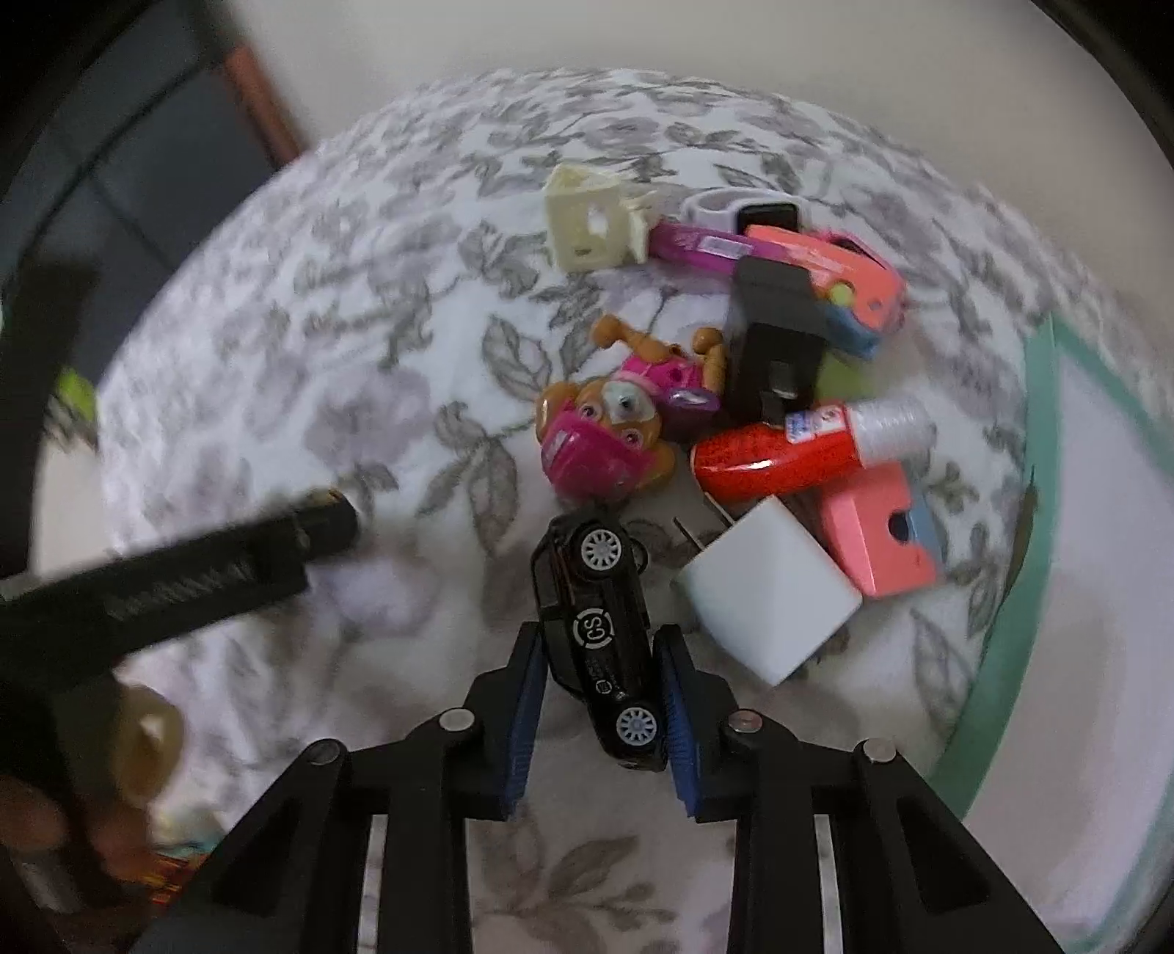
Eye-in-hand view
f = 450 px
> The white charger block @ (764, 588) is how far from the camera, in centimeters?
Around 11.6 cm
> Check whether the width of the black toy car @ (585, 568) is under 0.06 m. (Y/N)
Y
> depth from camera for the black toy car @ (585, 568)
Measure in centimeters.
Around 10.7 cm
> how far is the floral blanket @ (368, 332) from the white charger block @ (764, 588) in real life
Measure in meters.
Around 0.224 m
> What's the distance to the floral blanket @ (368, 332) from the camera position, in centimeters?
Around 20.6 cm
